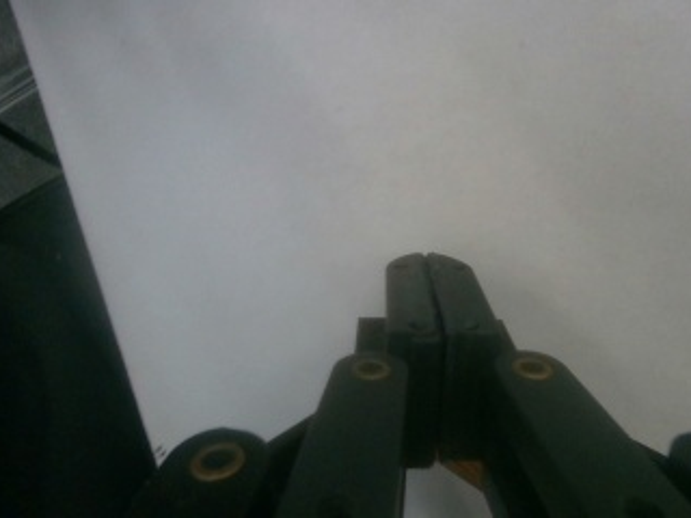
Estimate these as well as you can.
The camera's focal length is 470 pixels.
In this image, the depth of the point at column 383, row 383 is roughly 65mm.
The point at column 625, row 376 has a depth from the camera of 103mm.
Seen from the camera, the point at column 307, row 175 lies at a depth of 139mm.
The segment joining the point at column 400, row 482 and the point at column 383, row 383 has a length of 16mm.
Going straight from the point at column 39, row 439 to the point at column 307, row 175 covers 124mm.
